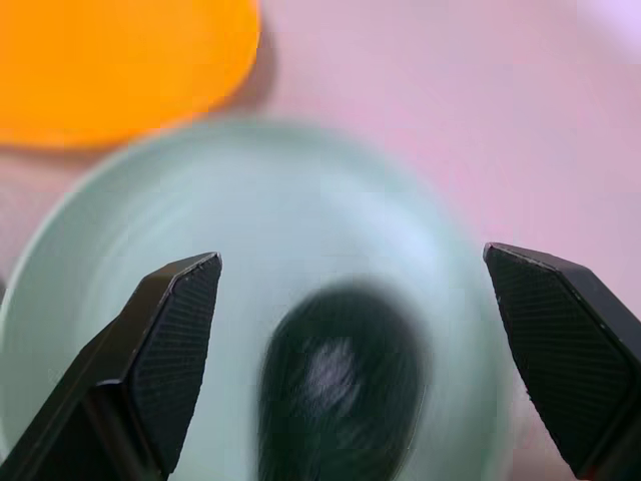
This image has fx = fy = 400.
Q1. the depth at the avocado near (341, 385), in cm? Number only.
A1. 14

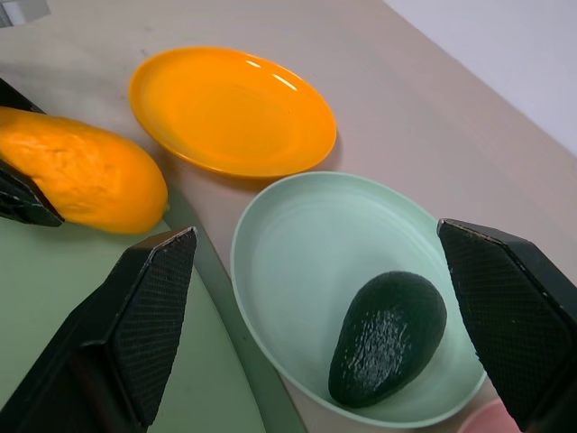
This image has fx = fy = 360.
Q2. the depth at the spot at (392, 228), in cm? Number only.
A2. 30

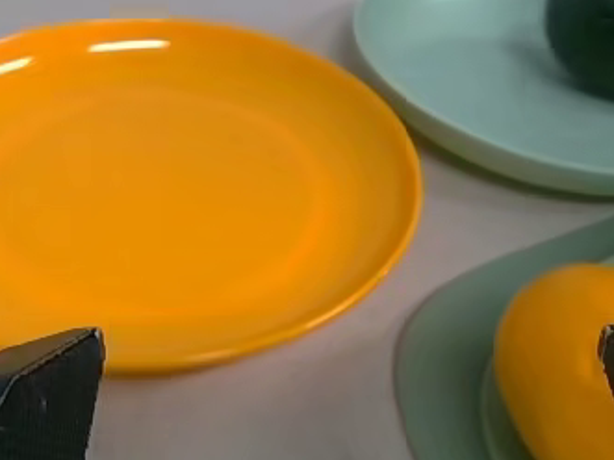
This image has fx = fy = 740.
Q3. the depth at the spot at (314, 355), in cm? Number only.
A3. 22

